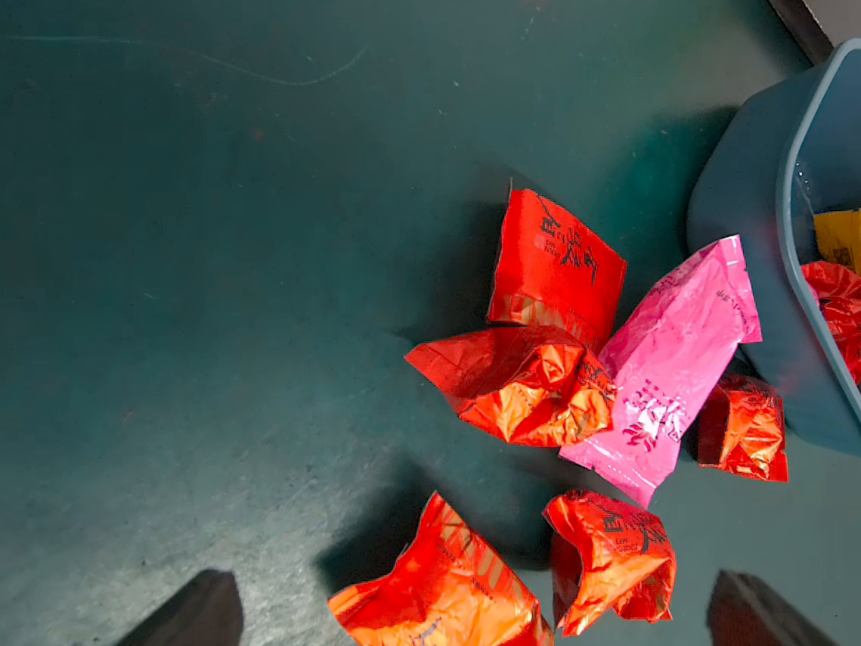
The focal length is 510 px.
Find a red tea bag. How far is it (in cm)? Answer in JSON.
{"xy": [613, 559], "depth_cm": 21.0}
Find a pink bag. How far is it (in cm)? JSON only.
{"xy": [668, 354], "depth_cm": 23.1}
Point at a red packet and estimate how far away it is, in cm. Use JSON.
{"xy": [447, 625], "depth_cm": 18.3}
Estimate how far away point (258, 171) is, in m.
0.176
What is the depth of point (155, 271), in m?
0.160
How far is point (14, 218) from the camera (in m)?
0.142
